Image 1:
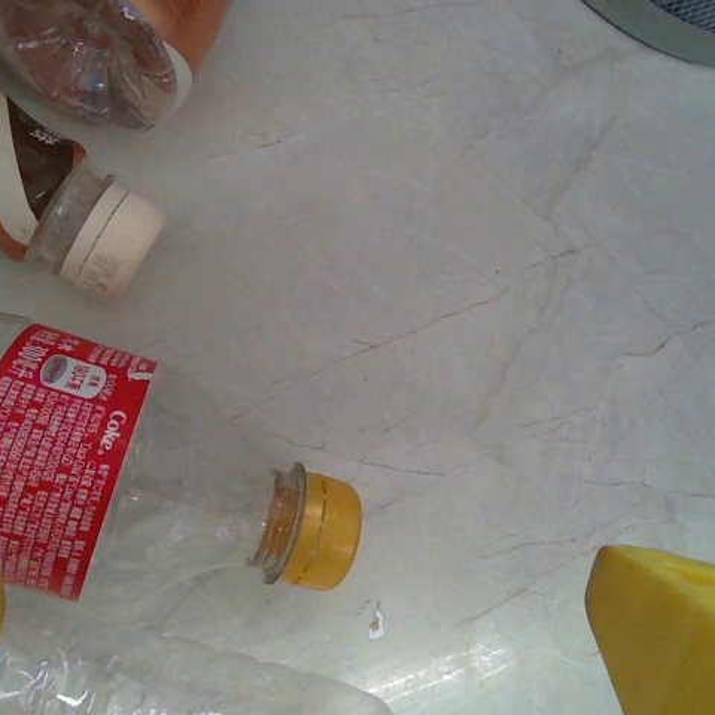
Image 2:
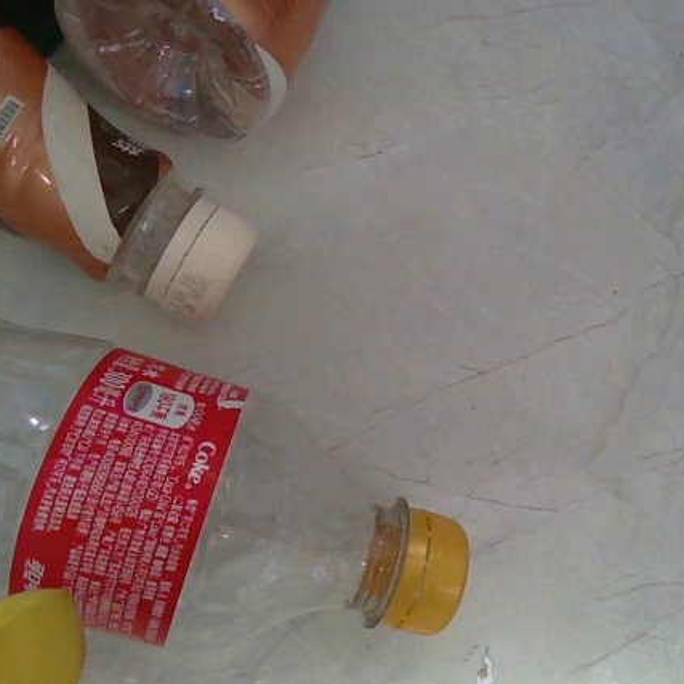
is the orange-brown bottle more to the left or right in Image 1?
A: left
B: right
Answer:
A
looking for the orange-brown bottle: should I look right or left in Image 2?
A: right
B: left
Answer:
B
